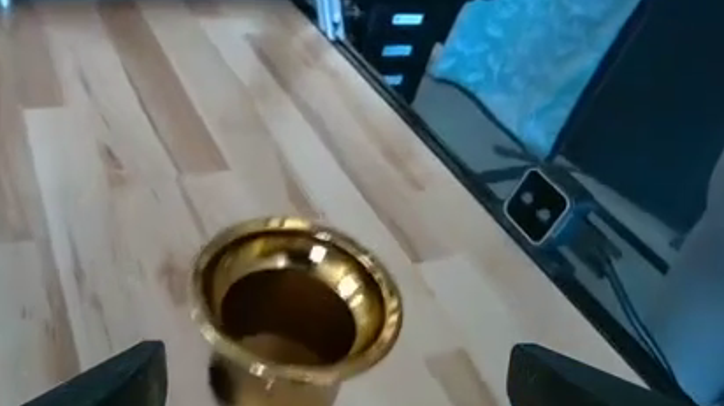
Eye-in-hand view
Euclidean distance to the gold cup from fingertips: 24mm
